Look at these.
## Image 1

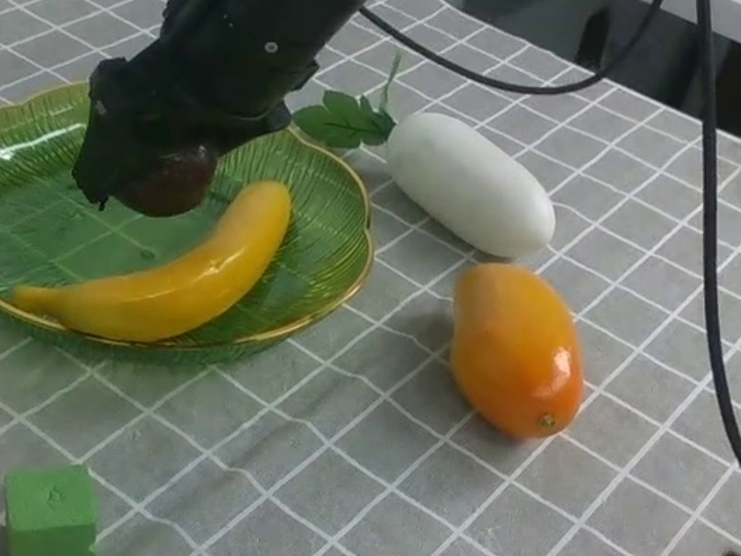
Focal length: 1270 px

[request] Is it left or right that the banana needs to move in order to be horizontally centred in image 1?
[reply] right
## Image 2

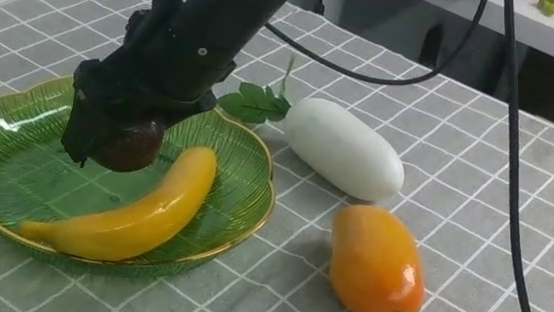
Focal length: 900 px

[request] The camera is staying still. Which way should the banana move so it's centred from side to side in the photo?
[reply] right
